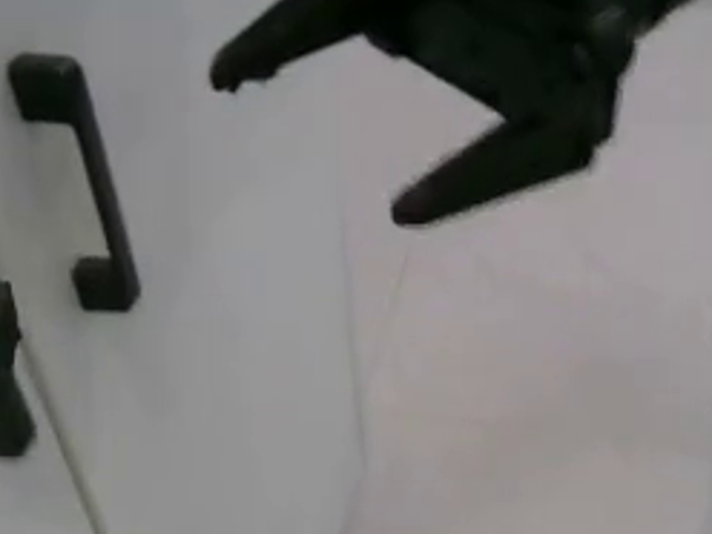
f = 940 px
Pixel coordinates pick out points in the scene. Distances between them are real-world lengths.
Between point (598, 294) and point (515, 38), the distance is 3 ft.
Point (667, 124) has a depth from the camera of 5 ft.
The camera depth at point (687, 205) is 4 ft.
